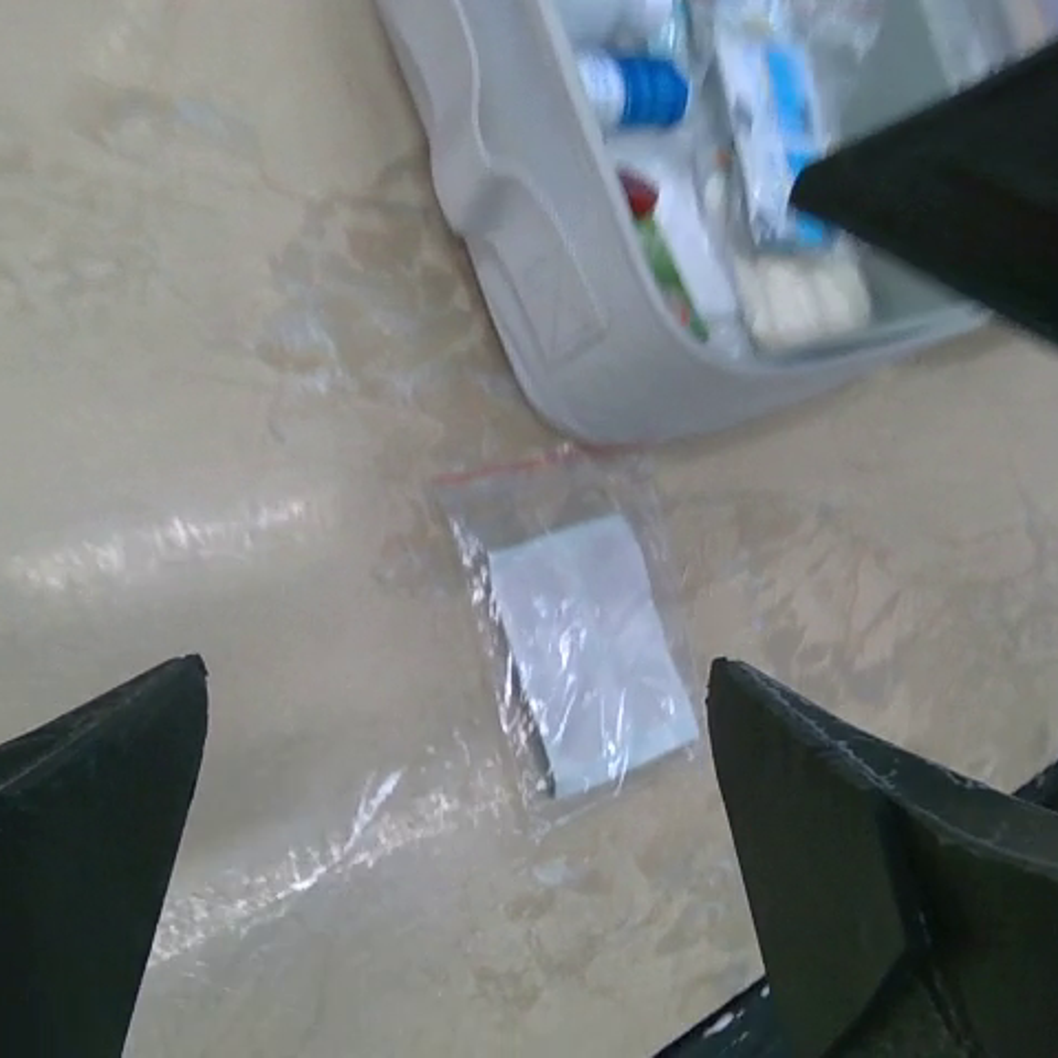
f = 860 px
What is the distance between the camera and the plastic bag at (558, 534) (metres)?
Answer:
0.312 m
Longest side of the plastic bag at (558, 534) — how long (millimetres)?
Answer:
119 mm
